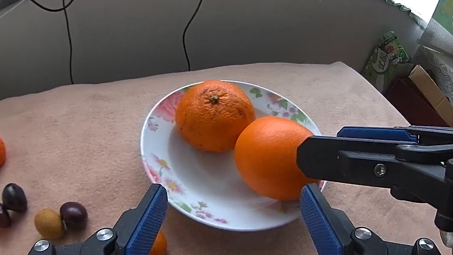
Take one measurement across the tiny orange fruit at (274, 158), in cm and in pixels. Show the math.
Physical size: about 6.5 cm
Endpoints: (270, 116), (278, 199)
Apparent size = sqrt((278 - 270)^2 + (199 - 116)^2) = 83 px
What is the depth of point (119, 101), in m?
0.263
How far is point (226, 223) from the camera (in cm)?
15.6
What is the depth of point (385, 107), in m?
0.378
